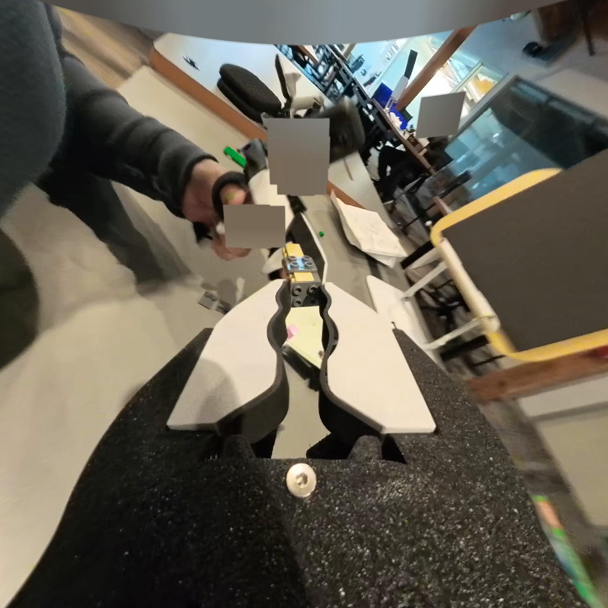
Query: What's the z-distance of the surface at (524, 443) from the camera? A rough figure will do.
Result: Approximately 2.42 m.
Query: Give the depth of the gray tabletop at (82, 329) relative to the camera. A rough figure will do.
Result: Approximately 0.21 m.
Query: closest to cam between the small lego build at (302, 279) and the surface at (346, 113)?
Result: The small lego build at (302, 279).
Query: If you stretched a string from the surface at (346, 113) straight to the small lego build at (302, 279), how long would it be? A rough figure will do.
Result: Approximately 0.18 m.
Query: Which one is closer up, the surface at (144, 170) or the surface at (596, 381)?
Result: The surface at (144, 170).
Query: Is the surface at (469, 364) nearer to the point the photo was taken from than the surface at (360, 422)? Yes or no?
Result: No.
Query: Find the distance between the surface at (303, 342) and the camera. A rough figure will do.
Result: Approximately 0.36 m.
